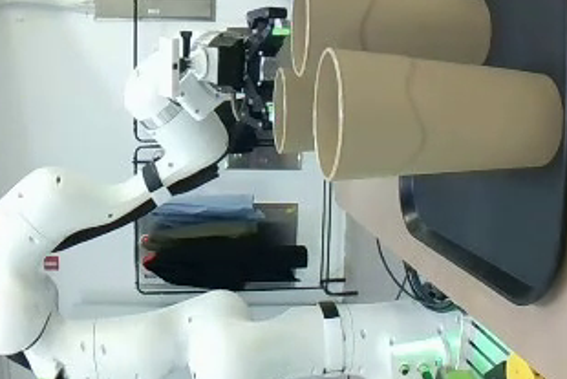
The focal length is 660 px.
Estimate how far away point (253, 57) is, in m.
0.809
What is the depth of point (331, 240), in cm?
422.1
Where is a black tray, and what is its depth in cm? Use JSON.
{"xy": [498, 224], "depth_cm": 50.8}
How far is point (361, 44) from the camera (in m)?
0.497
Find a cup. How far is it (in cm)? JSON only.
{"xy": [392, 114], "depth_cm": 38.8}
